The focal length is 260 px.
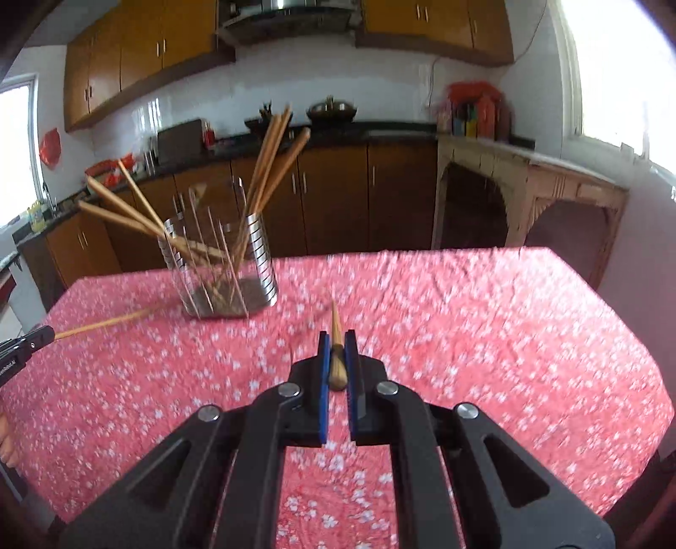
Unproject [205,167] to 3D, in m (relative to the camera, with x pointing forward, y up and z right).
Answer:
(1.237, 0.611, -0.742)

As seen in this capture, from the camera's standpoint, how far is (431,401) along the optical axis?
0.217 metres

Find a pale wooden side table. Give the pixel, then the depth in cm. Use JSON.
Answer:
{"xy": [528, 190], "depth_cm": 60.6}

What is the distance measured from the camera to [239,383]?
24.5cm

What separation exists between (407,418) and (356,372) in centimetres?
2.9

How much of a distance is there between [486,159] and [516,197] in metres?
0.217

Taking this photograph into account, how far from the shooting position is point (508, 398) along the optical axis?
0.203m

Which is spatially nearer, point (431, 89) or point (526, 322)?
point (526, 322)

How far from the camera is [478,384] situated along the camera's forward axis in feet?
0.735

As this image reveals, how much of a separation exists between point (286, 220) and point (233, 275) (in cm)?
122.3

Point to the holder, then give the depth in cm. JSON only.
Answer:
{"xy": [224, 270], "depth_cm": 29.9}

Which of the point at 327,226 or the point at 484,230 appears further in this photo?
the point at 327,226

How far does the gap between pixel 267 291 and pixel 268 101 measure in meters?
1.787

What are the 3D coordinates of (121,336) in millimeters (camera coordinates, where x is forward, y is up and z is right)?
(293, -96, -335)

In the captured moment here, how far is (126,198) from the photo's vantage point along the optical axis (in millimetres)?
1250

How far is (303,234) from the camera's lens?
1.527 meters

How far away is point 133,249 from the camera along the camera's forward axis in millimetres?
1463

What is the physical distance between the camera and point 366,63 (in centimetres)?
139.7

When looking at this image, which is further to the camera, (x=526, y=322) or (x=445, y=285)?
(x=445, y=285)
